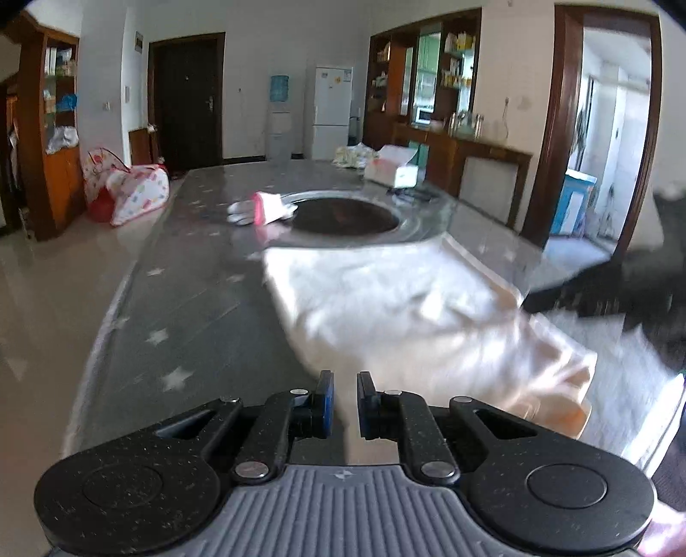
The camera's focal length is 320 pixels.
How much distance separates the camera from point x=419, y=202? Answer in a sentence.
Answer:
In this image, the depth of point x=419, y=202 is roughly 70.1 cm.
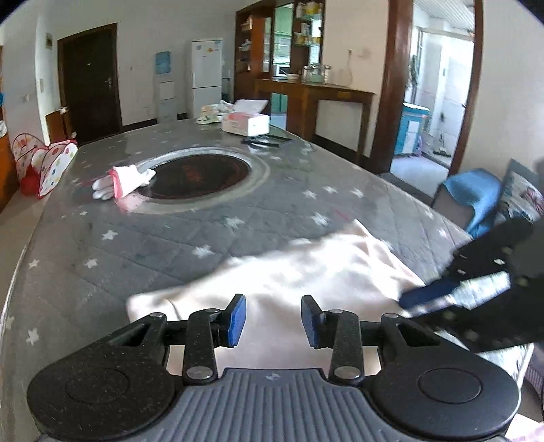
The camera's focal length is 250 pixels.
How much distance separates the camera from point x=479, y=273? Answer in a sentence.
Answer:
In this image, the depth of point x=479, y=273 is roughly 15.9 cm.
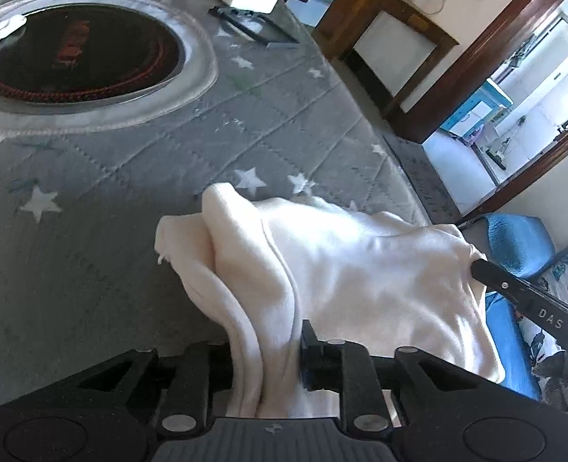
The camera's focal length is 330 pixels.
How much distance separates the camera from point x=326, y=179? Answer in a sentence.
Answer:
In this image, the depth of point x=326, y=179 is roughly 28.3 cm.
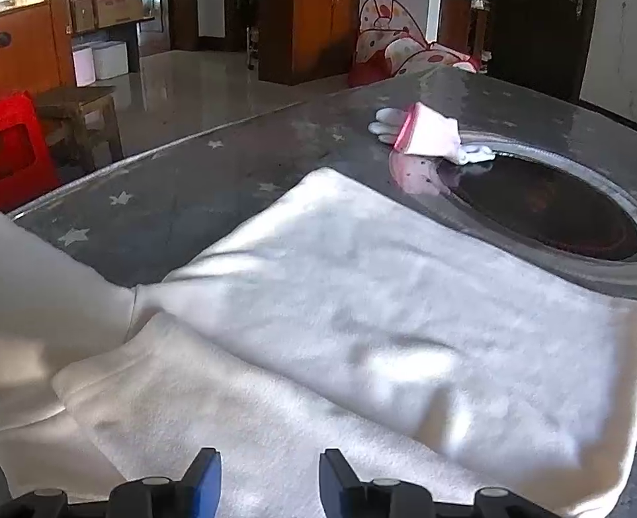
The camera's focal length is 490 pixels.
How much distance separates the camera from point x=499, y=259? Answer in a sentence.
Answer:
In this image, the depth of point x=499, y=259 is roughly 33.9 cm.
